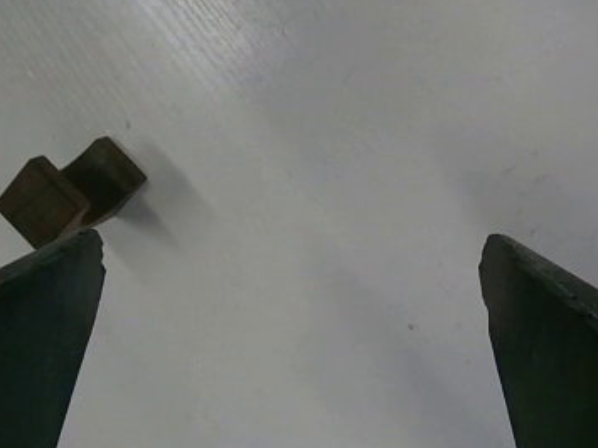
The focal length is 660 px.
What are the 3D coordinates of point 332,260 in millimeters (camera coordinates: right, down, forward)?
(16, 16, 310)

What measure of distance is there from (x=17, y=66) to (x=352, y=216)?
0.181m

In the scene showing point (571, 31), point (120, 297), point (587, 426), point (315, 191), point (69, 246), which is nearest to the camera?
point (587, 426)

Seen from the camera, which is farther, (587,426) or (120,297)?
(120,297)

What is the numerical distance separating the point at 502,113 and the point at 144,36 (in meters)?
0.165

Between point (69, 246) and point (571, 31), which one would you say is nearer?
point (69, 246)

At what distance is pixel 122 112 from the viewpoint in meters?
0.316

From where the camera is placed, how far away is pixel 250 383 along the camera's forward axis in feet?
1.118

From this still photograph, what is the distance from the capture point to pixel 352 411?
0.330 m

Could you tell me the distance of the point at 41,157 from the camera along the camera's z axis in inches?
10.74

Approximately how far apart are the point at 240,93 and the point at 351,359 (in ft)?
0.446

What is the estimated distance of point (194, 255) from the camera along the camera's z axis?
328mm

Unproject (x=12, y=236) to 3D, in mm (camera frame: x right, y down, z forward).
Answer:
(-151, 6, 354)

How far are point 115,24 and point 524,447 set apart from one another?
0.850 feet

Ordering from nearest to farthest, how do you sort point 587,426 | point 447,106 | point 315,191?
point 587,426 < point 447,106 < point 315,191

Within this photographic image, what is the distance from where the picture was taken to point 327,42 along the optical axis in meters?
0.281

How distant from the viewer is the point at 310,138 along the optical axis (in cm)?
29.6

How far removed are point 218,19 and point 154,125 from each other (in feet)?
0.196

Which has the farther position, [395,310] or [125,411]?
[125,411]

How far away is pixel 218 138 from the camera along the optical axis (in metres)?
0.307

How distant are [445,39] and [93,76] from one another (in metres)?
0.166

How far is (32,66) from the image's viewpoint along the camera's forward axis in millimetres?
322

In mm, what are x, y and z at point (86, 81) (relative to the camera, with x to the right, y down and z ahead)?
(-102, -69, 317)
